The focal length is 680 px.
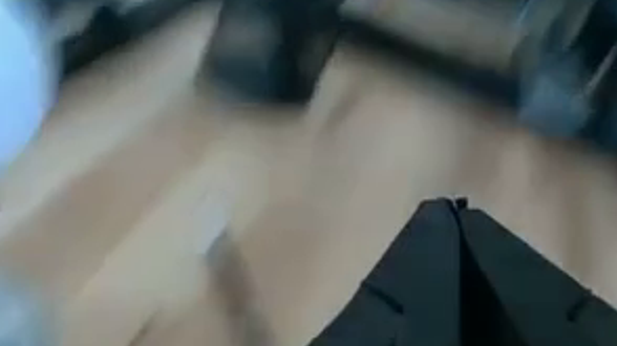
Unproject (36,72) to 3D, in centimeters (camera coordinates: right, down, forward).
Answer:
(-6.9, -2.6, 18.3)

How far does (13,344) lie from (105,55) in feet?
0.799

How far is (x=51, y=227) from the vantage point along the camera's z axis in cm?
32.1

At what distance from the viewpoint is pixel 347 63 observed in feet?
1.797

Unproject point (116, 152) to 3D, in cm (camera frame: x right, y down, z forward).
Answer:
(-10.0, -1.2, 37.7)

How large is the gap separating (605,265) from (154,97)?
0.301 metres

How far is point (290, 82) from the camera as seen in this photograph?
45.3 cm

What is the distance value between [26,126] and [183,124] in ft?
0.759

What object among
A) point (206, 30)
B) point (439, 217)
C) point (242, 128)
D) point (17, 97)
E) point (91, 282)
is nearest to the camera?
point (439, 217)

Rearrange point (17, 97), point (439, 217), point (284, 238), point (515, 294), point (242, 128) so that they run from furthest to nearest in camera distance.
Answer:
point (242, 128)
point (284, 238)
point (17, 97)
point (439, 217)
point (515, 294)

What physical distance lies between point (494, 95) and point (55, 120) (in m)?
0.333

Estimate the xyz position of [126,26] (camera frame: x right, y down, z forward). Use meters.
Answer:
(-0.118, -0.097, 0.459)

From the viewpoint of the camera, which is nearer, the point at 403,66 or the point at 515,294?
the point at 515,294

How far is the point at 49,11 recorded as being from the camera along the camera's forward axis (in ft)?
1.474

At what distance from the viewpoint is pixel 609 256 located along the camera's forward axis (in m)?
0.423

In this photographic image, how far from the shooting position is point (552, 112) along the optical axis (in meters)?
0.539

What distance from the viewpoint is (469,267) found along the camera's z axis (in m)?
0.084

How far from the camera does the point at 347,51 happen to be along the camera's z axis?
0.570 meters

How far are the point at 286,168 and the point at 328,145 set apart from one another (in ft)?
0.149

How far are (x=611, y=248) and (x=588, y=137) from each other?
0.137 m

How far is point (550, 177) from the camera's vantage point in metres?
0.489

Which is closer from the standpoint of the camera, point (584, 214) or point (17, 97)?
point (17, 97)

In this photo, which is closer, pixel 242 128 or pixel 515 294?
pixel 515 294
